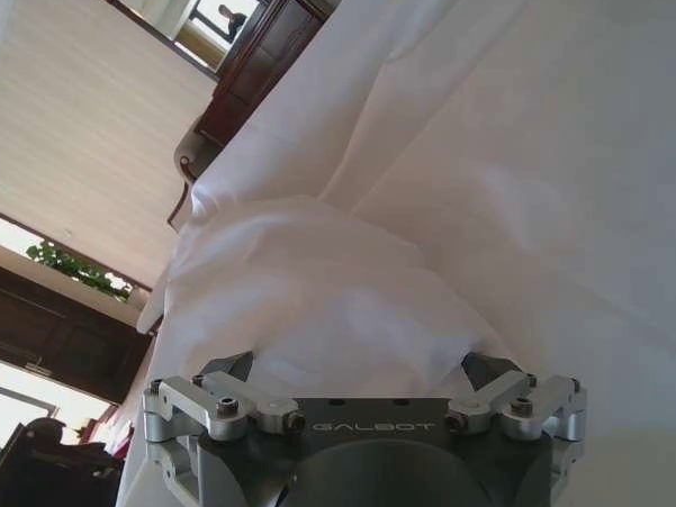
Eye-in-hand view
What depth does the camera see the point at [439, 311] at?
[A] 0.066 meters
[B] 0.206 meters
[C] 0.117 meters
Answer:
[B]
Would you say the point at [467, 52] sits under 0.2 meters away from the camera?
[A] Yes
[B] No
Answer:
[B]
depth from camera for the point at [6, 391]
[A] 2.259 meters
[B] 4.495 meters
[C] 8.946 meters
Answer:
[B]
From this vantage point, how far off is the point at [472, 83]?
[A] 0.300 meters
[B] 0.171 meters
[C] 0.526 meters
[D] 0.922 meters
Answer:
[A]
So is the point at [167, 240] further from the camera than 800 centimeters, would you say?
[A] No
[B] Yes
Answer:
[A]
